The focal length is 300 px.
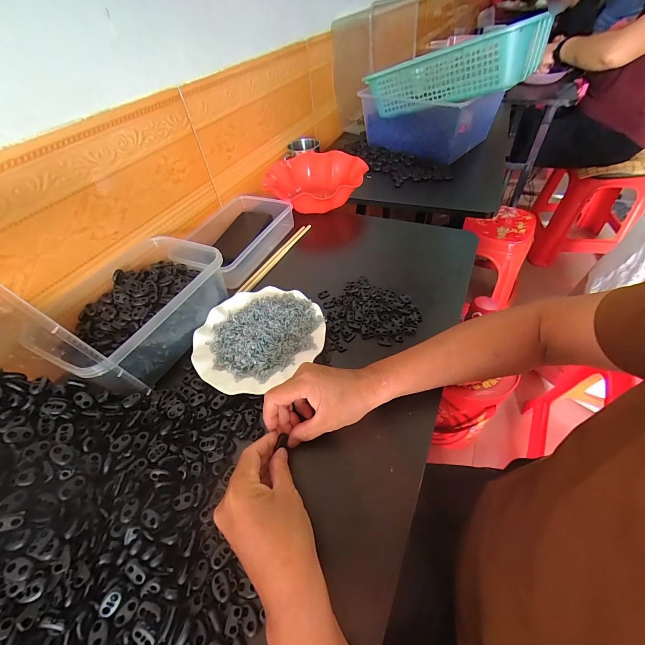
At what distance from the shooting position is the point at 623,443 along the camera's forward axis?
0.769 feet

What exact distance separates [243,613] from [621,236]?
1882mm

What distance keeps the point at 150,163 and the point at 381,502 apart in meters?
0.58

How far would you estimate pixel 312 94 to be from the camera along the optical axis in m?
0.85

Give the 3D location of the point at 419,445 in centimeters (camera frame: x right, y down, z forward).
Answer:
(10.7, 13.7, 33.6)

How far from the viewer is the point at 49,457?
28.4cm

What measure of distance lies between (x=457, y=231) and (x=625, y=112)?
1045 mm

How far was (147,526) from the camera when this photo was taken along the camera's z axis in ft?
0.90

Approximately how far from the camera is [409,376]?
1.084 feet

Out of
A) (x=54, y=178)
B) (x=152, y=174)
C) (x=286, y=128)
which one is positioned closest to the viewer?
(x=54, y=178)

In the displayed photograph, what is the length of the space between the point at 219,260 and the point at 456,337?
1.153 feet

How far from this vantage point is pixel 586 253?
1471 mm

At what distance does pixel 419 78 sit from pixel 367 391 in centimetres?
72.6

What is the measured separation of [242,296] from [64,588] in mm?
358

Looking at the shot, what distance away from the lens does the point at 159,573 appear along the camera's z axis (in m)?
0.26

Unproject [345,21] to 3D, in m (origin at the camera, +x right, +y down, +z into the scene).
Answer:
(0.058, -0.767, 0.774)

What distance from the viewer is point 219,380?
0.39 meters

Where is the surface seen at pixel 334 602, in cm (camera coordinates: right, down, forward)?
(1.1, 24.0, 26.0)

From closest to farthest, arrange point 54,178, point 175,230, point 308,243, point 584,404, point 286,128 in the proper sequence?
1. point 54,178
2. point 175,230
3. point 308,243
4. point 286,128
5. point 584,404

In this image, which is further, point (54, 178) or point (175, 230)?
point (175, 230)

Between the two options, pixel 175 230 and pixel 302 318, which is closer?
pixel 302 318

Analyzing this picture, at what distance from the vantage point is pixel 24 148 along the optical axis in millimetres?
354

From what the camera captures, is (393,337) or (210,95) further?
(210,95)
